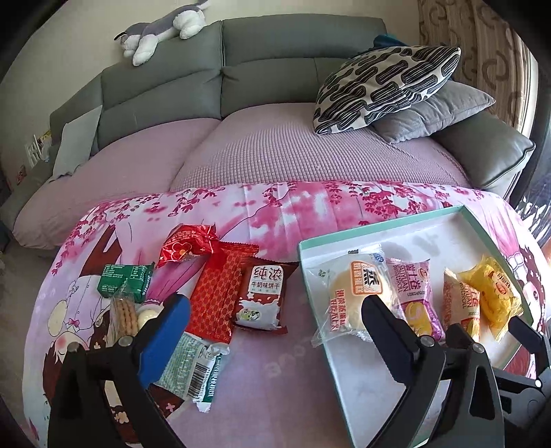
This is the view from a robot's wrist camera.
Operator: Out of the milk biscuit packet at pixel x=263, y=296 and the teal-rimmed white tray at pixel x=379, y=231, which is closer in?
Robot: The milk biscuit packet
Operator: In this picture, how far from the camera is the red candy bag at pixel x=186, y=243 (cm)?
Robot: 22.0 cm
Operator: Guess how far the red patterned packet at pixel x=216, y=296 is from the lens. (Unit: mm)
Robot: 204 mm
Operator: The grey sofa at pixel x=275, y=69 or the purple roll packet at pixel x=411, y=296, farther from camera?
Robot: The grey sofa
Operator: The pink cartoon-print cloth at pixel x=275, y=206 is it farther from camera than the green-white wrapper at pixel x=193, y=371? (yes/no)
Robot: Yes
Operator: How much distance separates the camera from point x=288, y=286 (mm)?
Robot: 214 mm
